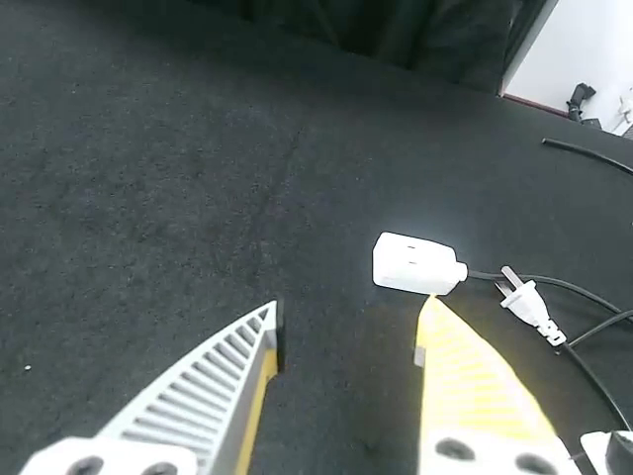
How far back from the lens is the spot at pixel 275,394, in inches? About 8.9 in from the camera.
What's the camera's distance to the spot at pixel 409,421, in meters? About 0.229 m from the camera.
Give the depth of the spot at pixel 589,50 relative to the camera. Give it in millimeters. Roughly 1324 mm.
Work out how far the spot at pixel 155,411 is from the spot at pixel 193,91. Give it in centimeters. roughly 31.1 cm
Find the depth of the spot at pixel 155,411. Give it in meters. 0.085 m or so.
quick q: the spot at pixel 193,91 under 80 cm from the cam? yes
